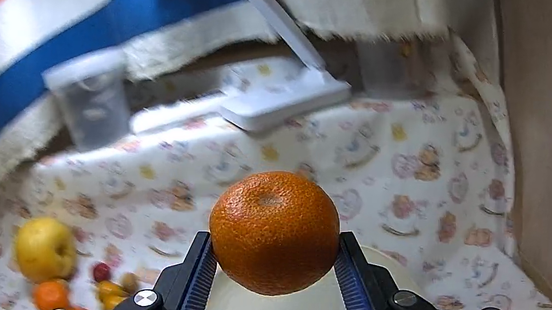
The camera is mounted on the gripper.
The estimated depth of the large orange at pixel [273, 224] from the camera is 9.9 cm.
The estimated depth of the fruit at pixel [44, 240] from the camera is 27.6 cm.
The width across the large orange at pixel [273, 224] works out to 4.5 cm.
